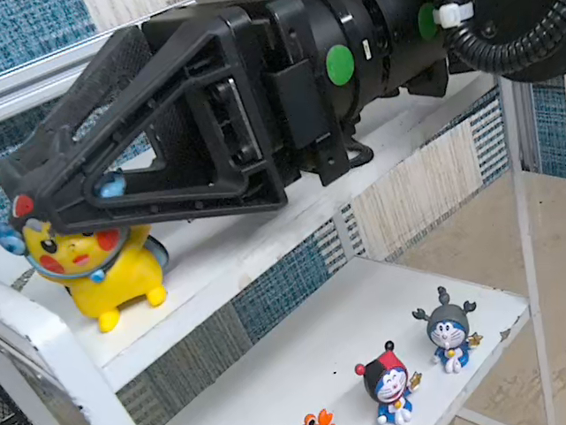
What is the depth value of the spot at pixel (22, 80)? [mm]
Somewhere near 590 mm.

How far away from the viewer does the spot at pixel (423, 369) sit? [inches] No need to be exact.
I'd say 16 in.

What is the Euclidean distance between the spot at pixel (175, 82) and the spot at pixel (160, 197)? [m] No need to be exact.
Just about 0.04 m.

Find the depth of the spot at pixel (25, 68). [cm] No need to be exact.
59 cm from the camera.

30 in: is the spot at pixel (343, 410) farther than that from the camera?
No.

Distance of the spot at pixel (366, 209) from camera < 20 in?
No.

